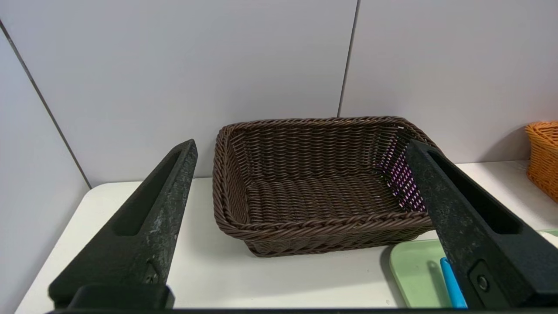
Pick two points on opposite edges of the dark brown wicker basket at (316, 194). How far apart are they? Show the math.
Actual span: about 18.9 cm
Edges: (322, 119), (326, 251)
Apparent span = sqrt((326 - 322)^2 + (251 - 119)^2) = 132 px
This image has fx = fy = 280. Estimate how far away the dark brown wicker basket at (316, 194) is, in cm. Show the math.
Depth = focal length * actual span / apparent span = 280 * 18.9 / 132 = 40.1 cm
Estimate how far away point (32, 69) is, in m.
0.351
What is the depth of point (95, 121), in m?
0.403
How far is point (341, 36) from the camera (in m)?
0.365
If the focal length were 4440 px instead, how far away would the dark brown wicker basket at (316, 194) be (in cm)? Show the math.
Depth = focal length * actual span / apparent span = 4440 * 18.9 / 132 = 635.7 cm
